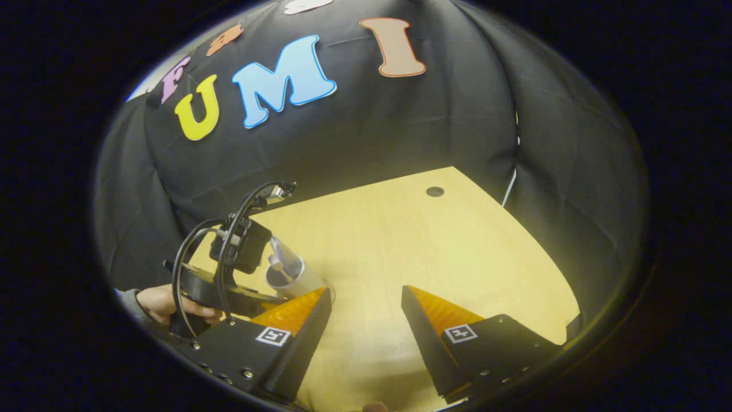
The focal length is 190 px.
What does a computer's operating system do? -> It manages the computer's hardware and lets other programs run on it.
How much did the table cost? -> Can't tell from the photo.
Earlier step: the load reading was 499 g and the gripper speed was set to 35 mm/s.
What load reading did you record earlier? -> 499 g
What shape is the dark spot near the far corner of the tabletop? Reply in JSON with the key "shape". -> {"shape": "round"}
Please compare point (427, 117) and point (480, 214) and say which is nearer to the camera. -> Point (480, 214)
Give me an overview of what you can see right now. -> A light wooden table stands in front of black fabric with colourful letters on it. My two gripper fingers, with orange parts, reach in from the bottom, and on the left a person's hand is by a black device with cables, near a container.
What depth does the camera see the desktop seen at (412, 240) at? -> About 37.9 cm
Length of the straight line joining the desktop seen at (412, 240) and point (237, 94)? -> About 76.9 cm
